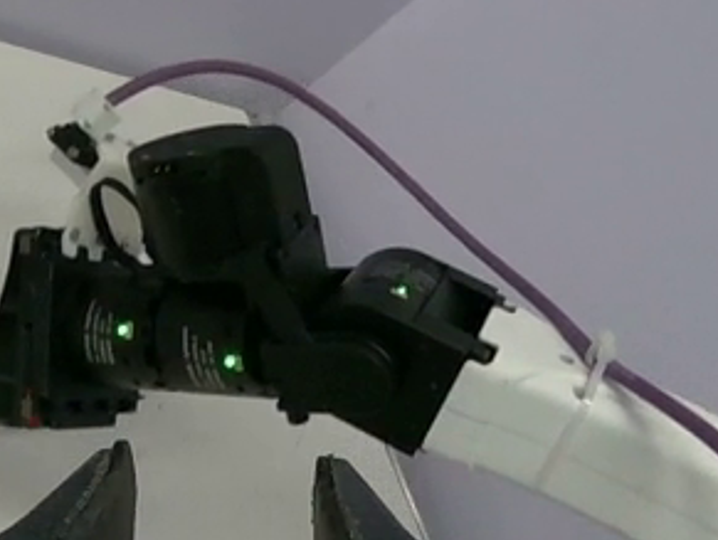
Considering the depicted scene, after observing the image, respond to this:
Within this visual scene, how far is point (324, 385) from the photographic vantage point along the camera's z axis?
39.1 cm

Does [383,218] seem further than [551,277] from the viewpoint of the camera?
Yes

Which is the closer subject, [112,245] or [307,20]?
[112,245]

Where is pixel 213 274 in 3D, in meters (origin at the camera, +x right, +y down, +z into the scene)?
(-0.062, 0.002, 0.408)

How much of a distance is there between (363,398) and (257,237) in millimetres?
80

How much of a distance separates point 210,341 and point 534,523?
21.48 inches

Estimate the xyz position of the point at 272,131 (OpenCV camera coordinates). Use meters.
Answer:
(-0.037, -0.057, 0.408)

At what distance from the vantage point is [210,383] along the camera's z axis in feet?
1.418

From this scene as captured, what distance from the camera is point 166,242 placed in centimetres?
40.5

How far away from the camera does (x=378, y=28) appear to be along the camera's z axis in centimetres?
100.7

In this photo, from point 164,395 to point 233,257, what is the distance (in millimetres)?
331

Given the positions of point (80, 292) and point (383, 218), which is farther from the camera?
point (383, 218)

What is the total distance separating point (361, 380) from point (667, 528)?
0.440 feet

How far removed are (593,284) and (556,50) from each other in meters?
0.214

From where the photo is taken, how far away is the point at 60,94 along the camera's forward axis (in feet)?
2.604

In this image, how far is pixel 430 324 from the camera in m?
0.389

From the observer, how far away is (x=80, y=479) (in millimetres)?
122

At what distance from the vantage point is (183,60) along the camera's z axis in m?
0.911

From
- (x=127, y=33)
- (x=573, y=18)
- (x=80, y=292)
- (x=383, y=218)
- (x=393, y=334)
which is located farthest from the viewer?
(x=383, y=218)

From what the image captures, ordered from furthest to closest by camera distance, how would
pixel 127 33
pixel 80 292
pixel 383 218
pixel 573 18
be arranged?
1. pixel 383 218
2. pixel 573 18
3. pixel 127 33
4. pixel 80 292

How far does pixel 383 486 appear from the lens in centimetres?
87.3

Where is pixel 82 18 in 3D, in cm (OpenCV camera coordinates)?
(-22.9, -20.7, 79.8)

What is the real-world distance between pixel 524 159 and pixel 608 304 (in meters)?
0.155
